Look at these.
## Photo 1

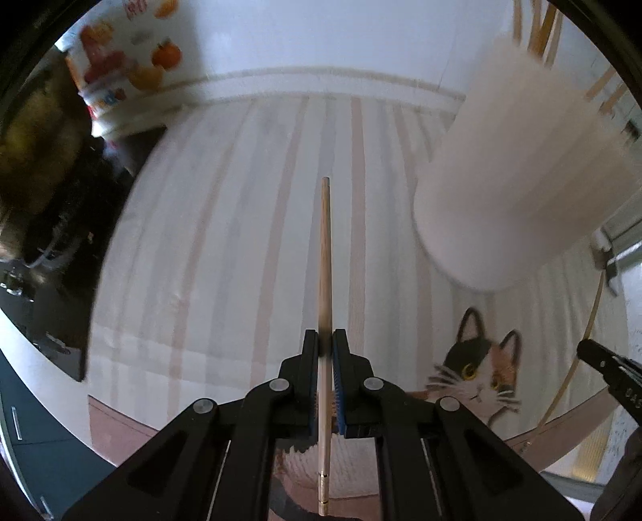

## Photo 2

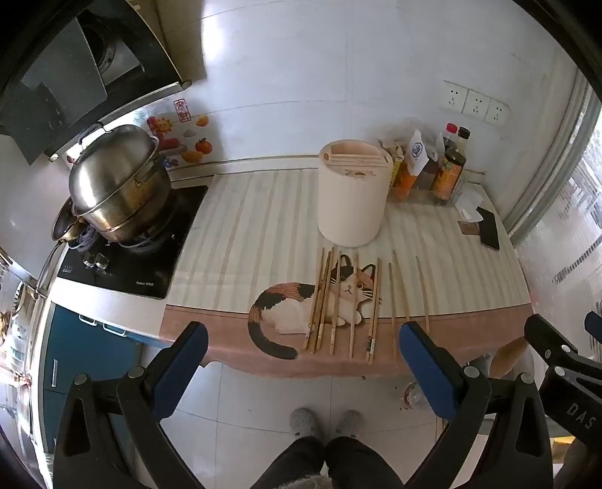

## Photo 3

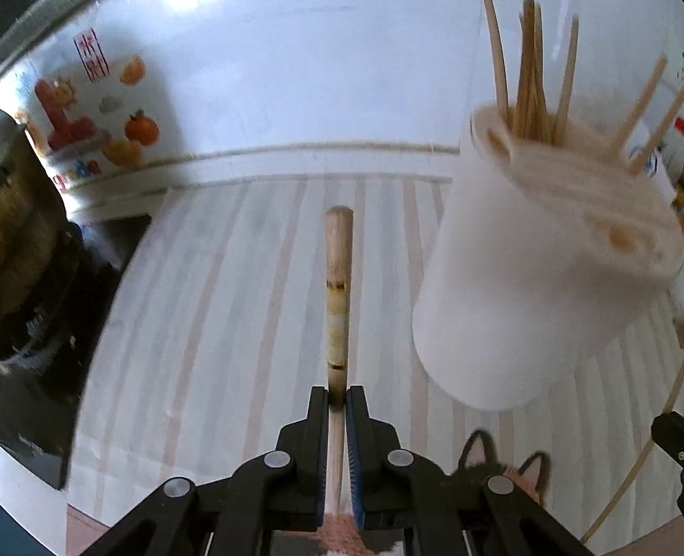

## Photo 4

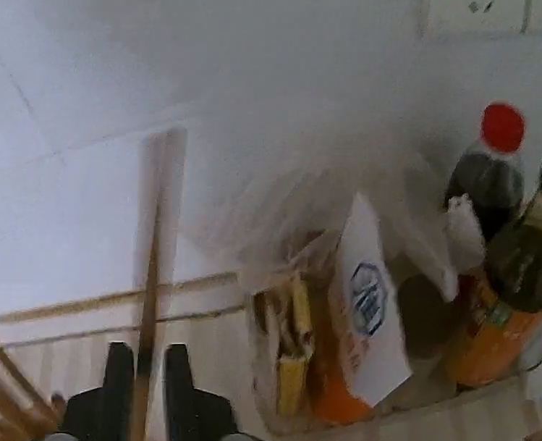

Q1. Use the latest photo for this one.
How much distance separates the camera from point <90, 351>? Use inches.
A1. Seen from the camera, point <90, 351> lies at a depth of 16.9in.

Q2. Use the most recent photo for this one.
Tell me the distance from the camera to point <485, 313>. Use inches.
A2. The camera sees point <485, 313> at a depth of 11.0in.

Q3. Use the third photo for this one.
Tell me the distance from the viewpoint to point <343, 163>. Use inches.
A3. Looking through the camera, point <343, 163> is about 16.3in away.

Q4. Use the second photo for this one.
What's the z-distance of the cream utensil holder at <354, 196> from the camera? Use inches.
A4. The distance from the camera to the cream utensil holder at <354, 196> is 15.7in.

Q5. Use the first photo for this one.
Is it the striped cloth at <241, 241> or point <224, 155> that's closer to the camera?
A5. The nearer to the camera, of the striped cloth at <241, 241> and point <224, 155>, is the striped cloth at <241, 241>.

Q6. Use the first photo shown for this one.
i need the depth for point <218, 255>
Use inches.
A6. From where the picture was taken, point <218, 255> is about 9.3in away.

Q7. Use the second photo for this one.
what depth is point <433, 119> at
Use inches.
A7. The estimated depth of point <433, 119> from the camera is 19.8in.

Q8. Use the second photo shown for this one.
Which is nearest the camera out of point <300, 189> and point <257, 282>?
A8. Out of point <300, 189> and point <257, 282>, closest to the camera is point <257, 282>.

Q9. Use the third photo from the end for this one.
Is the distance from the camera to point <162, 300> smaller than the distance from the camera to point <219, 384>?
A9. yes

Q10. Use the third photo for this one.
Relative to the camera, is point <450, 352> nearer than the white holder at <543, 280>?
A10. no

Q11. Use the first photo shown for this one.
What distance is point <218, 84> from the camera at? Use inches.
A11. From the lens, point <218, 84> is about 12.0in away.

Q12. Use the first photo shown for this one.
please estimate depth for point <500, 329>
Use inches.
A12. The camera depth at point <500, 329> is 8.6in.

